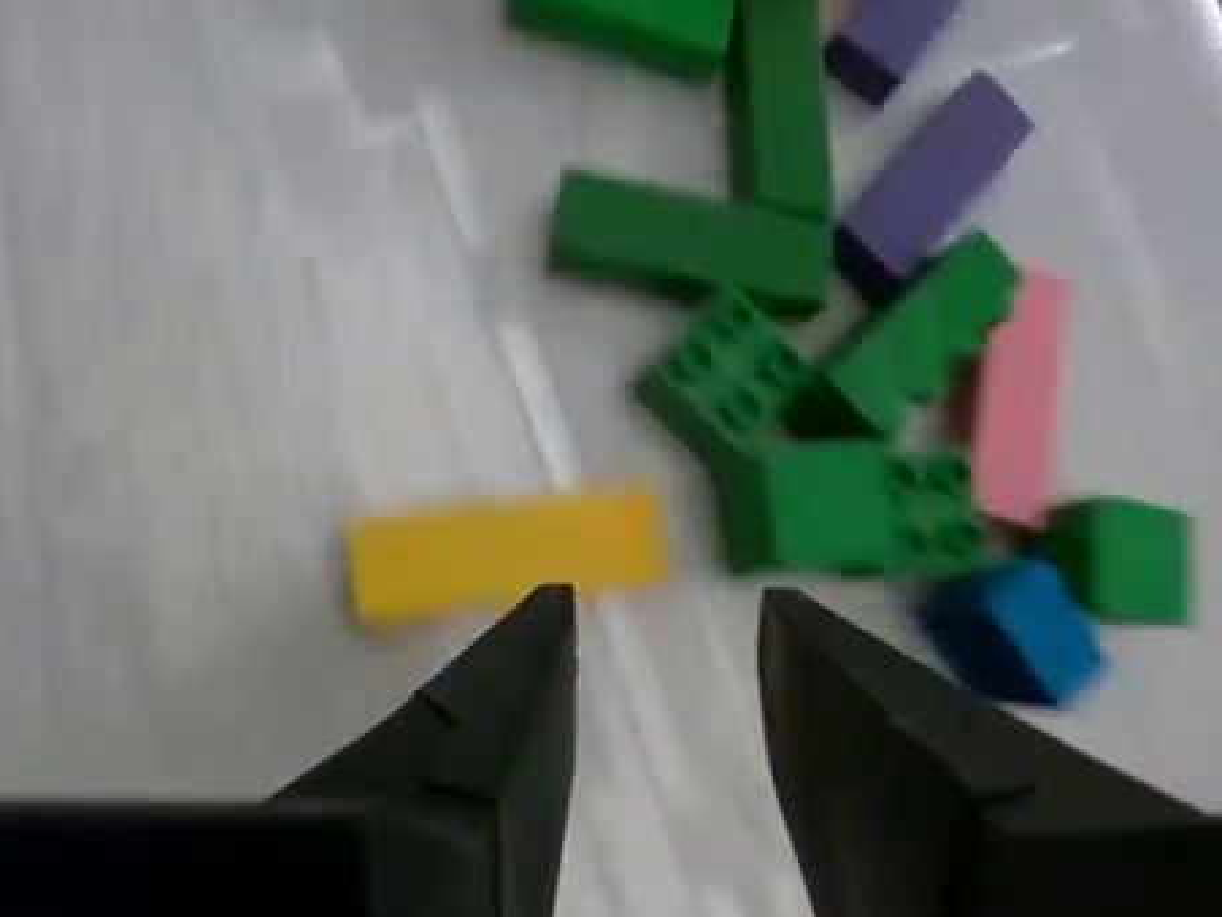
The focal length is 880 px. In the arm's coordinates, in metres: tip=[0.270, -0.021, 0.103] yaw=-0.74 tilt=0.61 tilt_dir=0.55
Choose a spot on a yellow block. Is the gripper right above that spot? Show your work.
Yellow block: pixel (504, 561)
Going straight down, the gripper lands at: (539, 658)
Error right in the image ≈ -0.010 m
Error up in the image ≈ 0.022 m
Image right, in the arm's axes = (cos(yaw), sin(yaw)) = (cos(-0.74), sin(-0.74)) = (0.738, -0.674)
Image up, in the arm's axes = (-sin(yaw), cos(yaw)) = (0.674, 0.738)
Move = error right × image right + error up × image up = -0.010 × (0.738, -0.674) + 0.022 × (0.674, 0.738) = (0.007, 0.023) m
New position = tip + move = (0.270, -0.021) + (0.007, 0.023) = (0.277, 0.002) m
Length of the move = √(0.007² + 0.023²) = 0.024 m
Lined up (within 0.02 m)? 0.024 ≥ 0.02, so no
